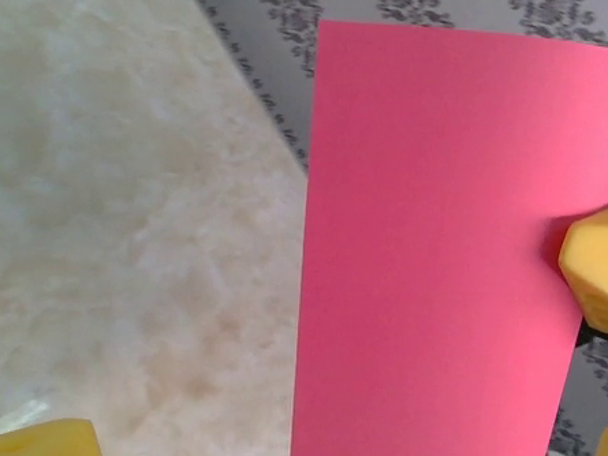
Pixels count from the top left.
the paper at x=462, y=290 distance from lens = 165 millimeters
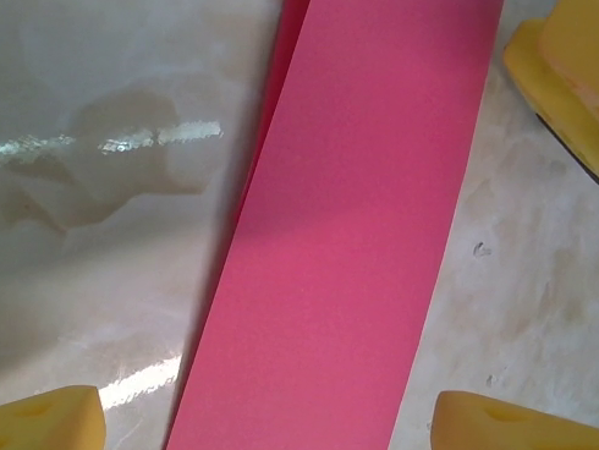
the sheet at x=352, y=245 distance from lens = 160 millimeters
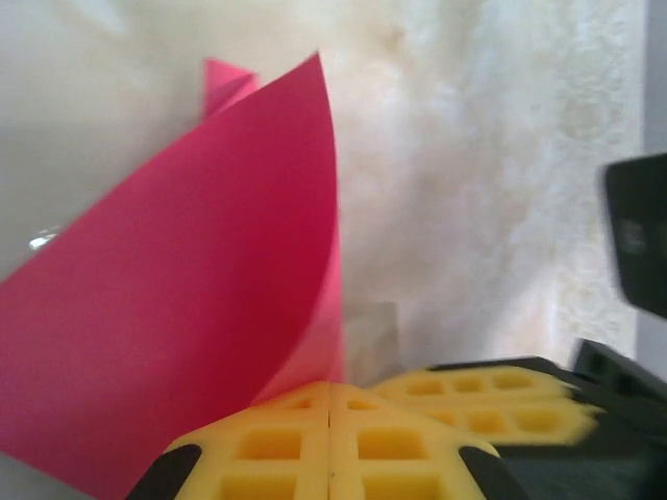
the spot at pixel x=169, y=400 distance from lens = 79 millimeters
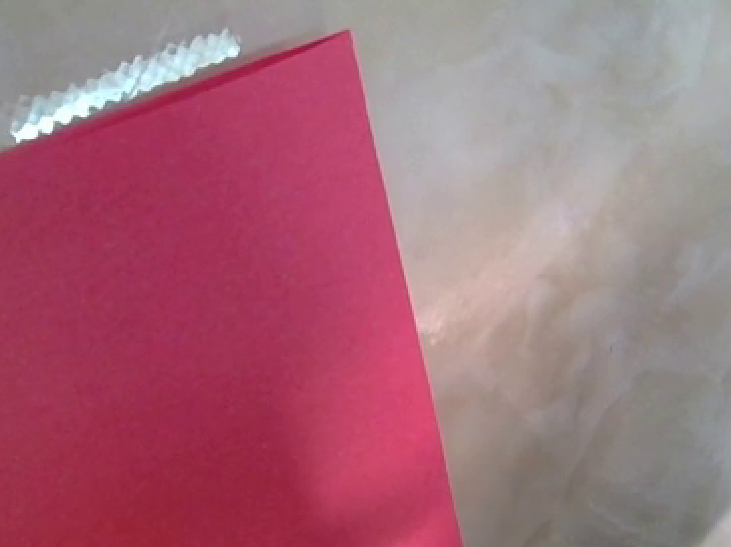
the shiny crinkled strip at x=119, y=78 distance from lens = 73 millimeters
